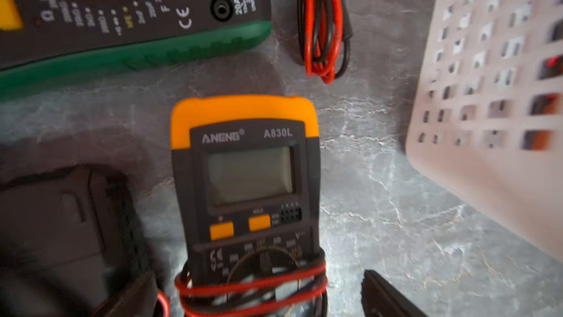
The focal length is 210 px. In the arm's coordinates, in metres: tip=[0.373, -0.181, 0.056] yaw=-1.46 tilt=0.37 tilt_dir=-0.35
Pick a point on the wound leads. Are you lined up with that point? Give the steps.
Wound leads: at (257, 307)
Spot straight below the gripper: (257, 282)
Error right in the picture ≈ -0.002 m
Error up in the picture ≈ -0.006 m
Picture right, in the arm's axes = (cos(yaw), sin(yaw)) = (cos(-1.46), sin(-1.46)) = (0.111, -0.994)
Picture up, in the arm's axes = (-sin(yaw), cos(yaw)) = (0.994, 0.111)
Move = error right * picture right + error up * picture up = -0.002 * (0.111, -0.994) + (-0.006) * (0.994, 0.111) = (-0.006, 0.001) m
Target = tip + move = (0.373, -0.181) + (-0.006, 0.001) = (0.367, -0.180) m
Distance to move = sqrt((-0.006)^2 + 0.001^2) = 0.006 m
Lined up (within 0.02 m)? 0.006 < 0.02, so yes
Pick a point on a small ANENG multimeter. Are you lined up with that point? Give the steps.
Small ANENG multimeter: at (244, 170)
Spot straight below the gripper: (257, 282)
Error right in the picture ≈ -0.004 m
Error up in the picture ≈ 0.047 m
Picture right, in the arm's axes = (cos(yaw), sin(yaw)) = (cos(-1.46), sin(-1.46)) = (0.111, -0.994)
Picture up, in the arm's axes = (-sin(yaw), cos(yaw)) = (0.994, 0.111)
Move = error right * picture right + error up * picture up = -0.004 * (0.111, -0.994) + 0.047 * (0.994, 0.111) = (0.046, 0.009) m
Target = tip + move = (0.373, -0.181) + (0.046, 0.009) = (0.419, -0.172) m
Distance to move = sqrt(0.046^2 + 0.009^2) = 0.047 m
Lined up (within 0.02 m)? 0.047 >= 0.02, so no
